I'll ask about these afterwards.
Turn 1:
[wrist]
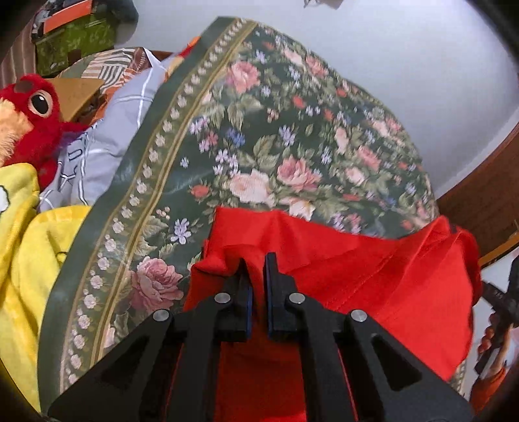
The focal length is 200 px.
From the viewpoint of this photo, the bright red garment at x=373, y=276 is 0.12 meters away.
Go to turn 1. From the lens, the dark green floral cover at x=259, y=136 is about 0.24 meters away.
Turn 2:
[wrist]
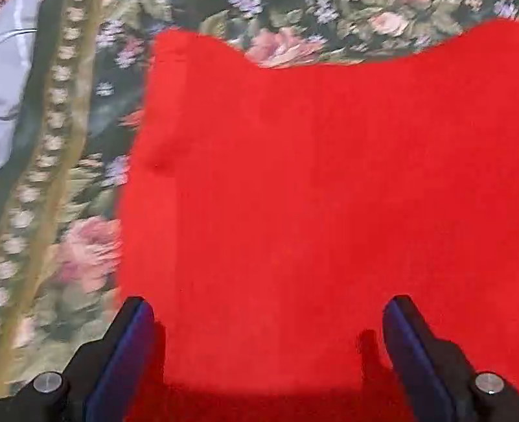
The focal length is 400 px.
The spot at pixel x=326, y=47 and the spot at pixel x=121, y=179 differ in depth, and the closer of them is the spot at pixel x=121, y=179.
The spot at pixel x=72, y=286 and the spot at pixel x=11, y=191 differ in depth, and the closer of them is the spot at pixel x=72, y=286.
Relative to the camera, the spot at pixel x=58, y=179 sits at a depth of 0.24 meters.
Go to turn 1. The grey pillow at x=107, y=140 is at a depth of 0.17 meters.
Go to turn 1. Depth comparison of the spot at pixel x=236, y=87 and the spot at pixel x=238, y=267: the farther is the spot at pixel x=236, y=87.
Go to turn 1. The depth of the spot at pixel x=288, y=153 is 0.26 meters.
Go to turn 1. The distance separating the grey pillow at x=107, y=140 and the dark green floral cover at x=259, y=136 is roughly 0.19 meters.
